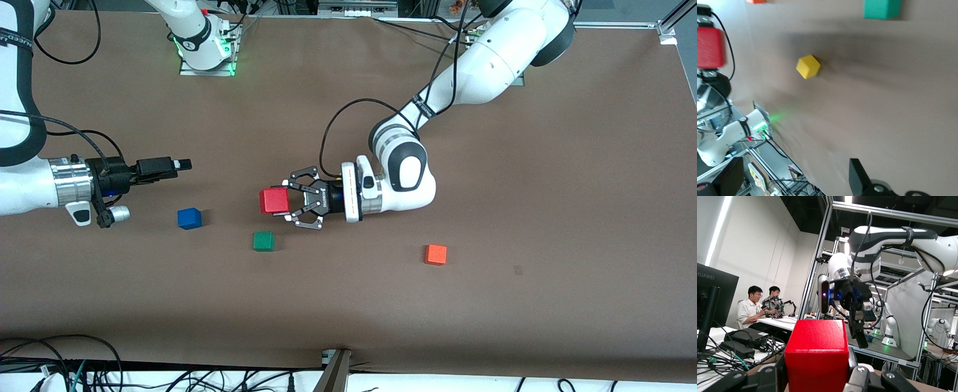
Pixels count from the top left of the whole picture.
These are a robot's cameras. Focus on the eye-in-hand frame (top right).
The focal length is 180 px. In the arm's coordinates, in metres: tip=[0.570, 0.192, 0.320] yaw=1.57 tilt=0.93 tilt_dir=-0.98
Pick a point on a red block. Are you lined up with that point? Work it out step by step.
Red block: pixel (698, 47)
Where the gripper would land if lowered vertically: (926, 65)
Offset right in the picture ≈ -0.167 m
Offset up in the picture ≈ 0.071 m
Picture right, in the arm's axes = (cos(yaw), sin(yaw)) = (cos(1.57), sin(1.57)) = (0.001, 1.000)
Picture up, in the arm's axes = (-sin(yaw), cos(yaw)) = (-1.000, 0.001)
Move = offset right * picture right + offset up * picture up = -0.167 * (0.001, 1.000) + 0.071 * (-1.000, 0.001) = (-0.071, -0.167) m
Target = tip + move = (0.570, 0.192) + (-0.071, -0.167) = (0.499, 0.025) m
Length of the move = sqrt((-0.071)^2 + (-0.167)^2) = 0.181 m
Lined up (within 0.02 m)? 0.181 >= 0.02, so no
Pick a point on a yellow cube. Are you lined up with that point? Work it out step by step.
Yellow cube: pixel (808, 66)
Where the gripper would land if lowered vertically: (926, 65)
Offset right in the picture ≈ -0.286 m
Offset up in the picture ≈ -0.078 m
Picture right, in the arm's axes = (cos(yaw), sin(yaw)) = (cos(1.57), sin(1.57)) = (0.001, 1.000)
Picture up, in the arm's axes = (-sin(yaw), cos(yaw)) = (-1.000, 0.001)
Move = offset right * picture right + offset up * picture up = -0.286 * (0.001, 1.000) + (-0.078) * (-1.000, 0.001) = (0.078, -0.286) m
Target = tip + move = (0.570, 0.192) + (0.078, -0.286) = (0.648, -0.094) m
Length of the move = sqrt(0.078^2 + (-0.286)^2) = 0.296 m
Lined up (within 0.02 m)? 0.296 >= 0.02, so no
